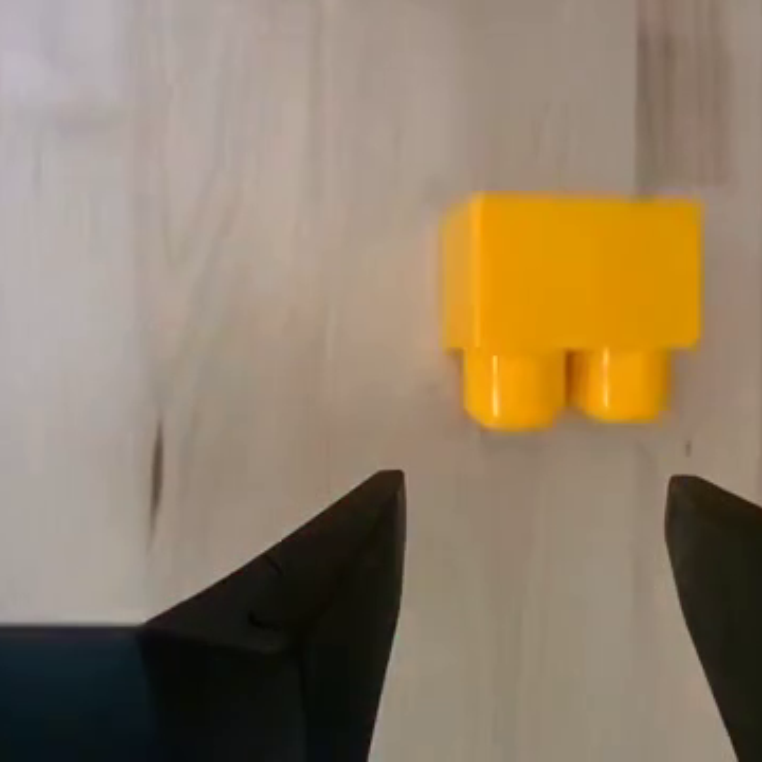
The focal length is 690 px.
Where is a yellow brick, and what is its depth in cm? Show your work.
Position in the image: (574, 303)
Endpoints: (571, 195), (571, 407)
Size in the image = 407 - 195 = 212 px
Actual size: about 5.4 cm
Distance = focal length * actual size / size in the image = 690 * 5.4 / 212 = 17.6 cm
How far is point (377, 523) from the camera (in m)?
0.084
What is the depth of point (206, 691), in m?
0.044
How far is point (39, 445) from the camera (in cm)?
16.6
